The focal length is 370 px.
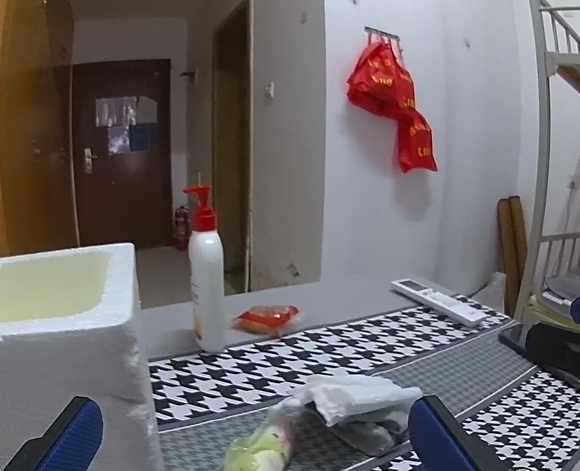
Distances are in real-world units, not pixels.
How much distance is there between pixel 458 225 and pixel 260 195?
115.4cm

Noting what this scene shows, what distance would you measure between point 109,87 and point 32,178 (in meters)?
2.155

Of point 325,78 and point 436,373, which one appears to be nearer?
point 436,373

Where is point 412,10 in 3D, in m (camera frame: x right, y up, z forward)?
(0.633, 1.152, 1.553)

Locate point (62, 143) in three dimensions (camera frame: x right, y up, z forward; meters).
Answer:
(-1.945, 0.882, 2.746)

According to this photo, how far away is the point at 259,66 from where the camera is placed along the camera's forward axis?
1997 mm

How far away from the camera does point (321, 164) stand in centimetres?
154.0

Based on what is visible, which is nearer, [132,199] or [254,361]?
[254,361]

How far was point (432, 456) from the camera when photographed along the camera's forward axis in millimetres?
85

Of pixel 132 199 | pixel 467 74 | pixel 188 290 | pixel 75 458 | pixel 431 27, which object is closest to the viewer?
pixel 75 458

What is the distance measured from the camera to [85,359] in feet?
0.492

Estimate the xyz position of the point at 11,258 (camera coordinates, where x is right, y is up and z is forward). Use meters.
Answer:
(-0.247, -0.011, 0.263)

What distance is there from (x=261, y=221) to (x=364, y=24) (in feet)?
4.021

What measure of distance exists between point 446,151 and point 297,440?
1.841 m

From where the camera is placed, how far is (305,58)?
1.548m

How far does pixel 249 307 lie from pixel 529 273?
1.314 metres

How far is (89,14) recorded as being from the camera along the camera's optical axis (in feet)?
9.372

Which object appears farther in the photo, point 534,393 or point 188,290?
point 188,290

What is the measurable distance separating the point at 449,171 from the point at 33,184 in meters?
2.182

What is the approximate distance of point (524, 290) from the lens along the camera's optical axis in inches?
52.71

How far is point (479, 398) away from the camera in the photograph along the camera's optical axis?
342mm

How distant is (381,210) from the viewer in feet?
5.504

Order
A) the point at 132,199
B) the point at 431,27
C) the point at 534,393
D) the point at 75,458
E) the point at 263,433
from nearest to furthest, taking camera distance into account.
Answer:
the point at 75,458 < the point at 263,433 < the point at 534,393 < the point at 431,27 < the point at 132,199
